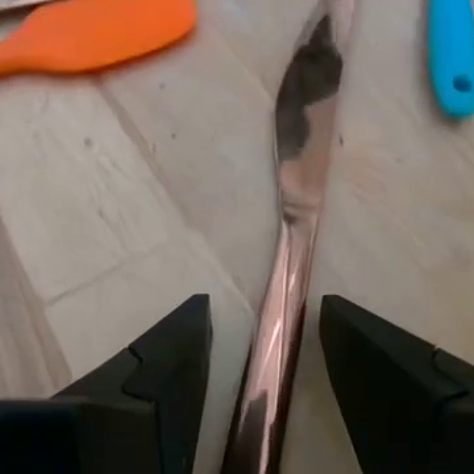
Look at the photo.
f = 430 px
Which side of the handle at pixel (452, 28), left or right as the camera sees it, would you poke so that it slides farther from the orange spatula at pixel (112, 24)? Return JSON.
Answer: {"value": "left"}
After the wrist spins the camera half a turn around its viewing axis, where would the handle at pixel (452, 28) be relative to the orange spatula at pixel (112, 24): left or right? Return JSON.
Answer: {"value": "left"}
